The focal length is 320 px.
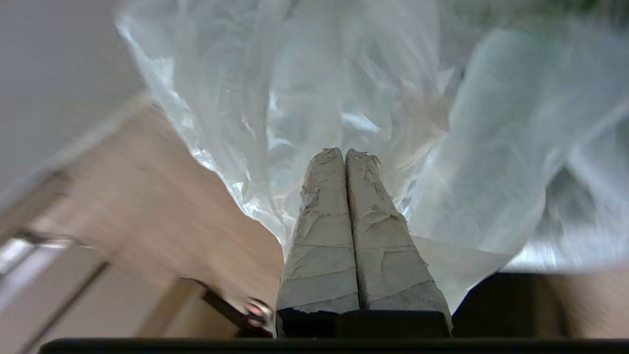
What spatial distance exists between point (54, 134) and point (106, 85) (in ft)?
1.78

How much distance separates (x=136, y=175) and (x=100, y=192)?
381 mm

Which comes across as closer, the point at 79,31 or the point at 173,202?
the point at 79,31

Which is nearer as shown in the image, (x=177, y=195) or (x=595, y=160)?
(x=595, y=160)

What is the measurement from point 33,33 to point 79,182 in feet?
2.43

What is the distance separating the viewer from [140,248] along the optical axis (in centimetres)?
145.2

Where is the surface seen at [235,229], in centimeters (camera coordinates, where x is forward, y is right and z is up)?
(98.6, -24.3, -15.5)

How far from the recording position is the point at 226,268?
4.053 ft

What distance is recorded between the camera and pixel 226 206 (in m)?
0.91

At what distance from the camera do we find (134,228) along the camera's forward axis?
136.4cm

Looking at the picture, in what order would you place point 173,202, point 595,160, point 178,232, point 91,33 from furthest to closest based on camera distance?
1. point 178,232
2. point 173,202
3. point 91,33
4. point 595,160

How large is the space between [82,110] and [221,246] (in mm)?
587

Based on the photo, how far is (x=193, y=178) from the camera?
2.901 ft

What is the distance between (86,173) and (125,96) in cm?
65.3

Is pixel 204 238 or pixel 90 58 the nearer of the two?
pixel 90 58

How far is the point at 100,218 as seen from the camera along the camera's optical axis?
1.48 meters

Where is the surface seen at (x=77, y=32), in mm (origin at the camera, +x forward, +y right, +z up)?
(665, -496, 309)

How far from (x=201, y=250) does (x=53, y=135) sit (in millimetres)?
653

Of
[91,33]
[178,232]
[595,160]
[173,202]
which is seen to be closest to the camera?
[595,160]

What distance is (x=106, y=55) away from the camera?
67.6 cm

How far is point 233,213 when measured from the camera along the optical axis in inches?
36.04

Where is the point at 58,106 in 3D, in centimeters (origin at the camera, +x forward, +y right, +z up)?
(94.6, -76.2, 21.8)

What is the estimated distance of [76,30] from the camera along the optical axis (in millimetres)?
662
